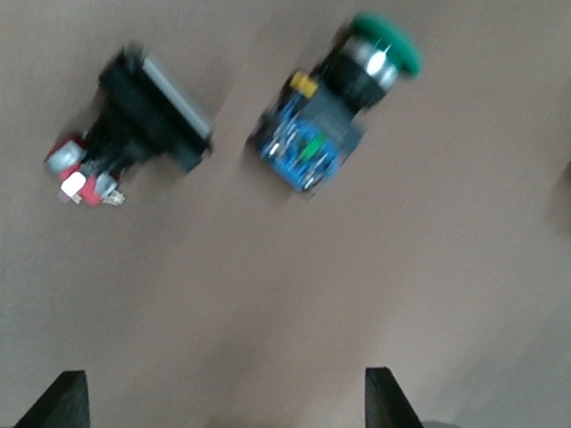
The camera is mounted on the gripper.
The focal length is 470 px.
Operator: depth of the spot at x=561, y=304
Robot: Maybe 35.4 cm.
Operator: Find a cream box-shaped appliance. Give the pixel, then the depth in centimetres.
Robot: I don't see the cream box-shaped appliance anywhere in the frame.
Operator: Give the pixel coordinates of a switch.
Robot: x=311, y=140
